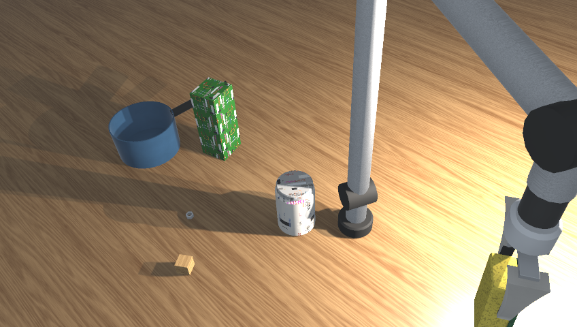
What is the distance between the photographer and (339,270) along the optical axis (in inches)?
40.20

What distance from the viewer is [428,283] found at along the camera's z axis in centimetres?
98.9

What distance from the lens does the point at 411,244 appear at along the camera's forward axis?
41.69 inches

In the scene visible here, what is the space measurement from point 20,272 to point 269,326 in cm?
56.6

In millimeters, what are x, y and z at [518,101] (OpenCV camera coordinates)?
(218, -59, 457)

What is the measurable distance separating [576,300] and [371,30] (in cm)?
67.6

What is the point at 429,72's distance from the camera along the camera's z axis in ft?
5.016

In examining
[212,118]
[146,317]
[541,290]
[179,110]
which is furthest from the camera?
[179,110]

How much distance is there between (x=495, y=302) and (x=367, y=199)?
444 millimetres

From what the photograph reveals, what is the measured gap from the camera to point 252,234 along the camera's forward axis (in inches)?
43.33

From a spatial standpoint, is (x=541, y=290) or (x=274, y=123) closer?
(x=541, y=290)

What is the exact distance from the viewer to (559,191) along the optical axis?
450 millimetres

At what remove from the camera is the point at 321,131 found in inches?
52.99

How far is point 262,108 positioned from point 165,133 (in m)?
0.322

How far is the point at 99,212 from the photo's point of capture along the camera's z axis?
116.8 centimetres

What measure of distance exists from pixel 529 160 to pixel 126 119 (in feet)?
3.511

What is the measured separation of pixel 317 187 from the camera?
1194 mm

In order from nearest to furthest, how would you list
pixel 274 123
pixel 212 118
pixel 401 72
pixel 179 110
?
pixel 212 118 < pixel 179 110 < pixel 274 123 < pixel 401 72

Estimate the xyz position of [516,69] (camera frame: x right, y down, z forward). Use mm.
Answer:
(214, -88, 452)

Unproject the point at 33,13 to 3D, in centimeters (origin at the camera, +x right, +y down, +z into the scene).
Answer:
(-103.5, -60.9, 195.8)

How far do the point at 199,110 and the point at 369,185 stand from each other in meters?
0.468

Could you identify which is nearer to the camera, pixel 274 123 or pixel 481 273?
pixel 481 273
